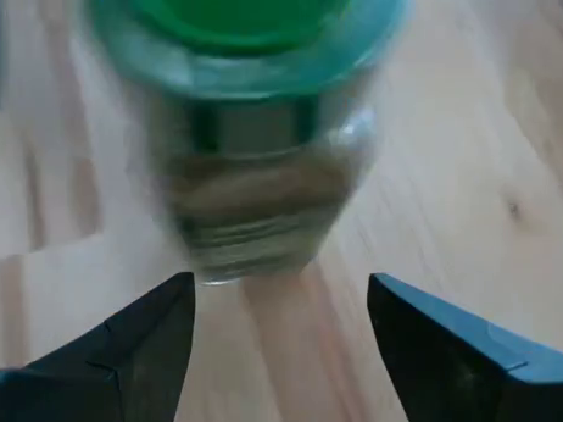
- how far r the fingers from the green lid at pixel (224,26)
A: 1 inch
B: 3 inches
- B
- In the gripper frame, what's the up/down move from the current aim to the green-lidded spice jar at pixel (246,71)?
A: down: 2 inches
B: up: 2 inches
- B
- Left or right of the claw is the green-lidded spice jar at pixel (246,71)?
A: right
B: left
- B
